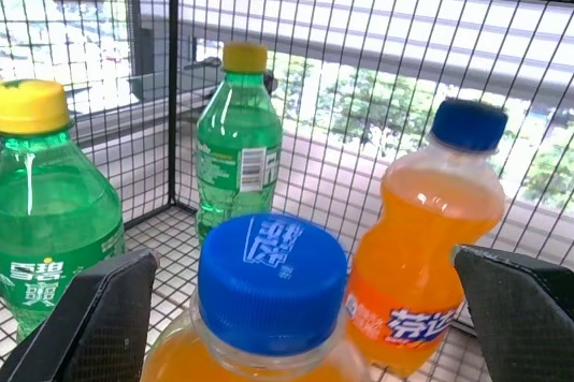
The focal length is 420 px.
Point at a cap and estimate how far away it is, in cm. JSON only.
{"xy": [270, 268], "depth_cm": 7.8}
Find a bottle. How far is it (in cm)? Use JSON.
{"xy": [48, 215], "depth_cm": 17.3}
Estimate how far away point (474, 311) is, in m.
0.093
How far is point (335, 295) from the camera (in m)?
0.082
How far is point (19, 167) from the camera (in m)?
0.169
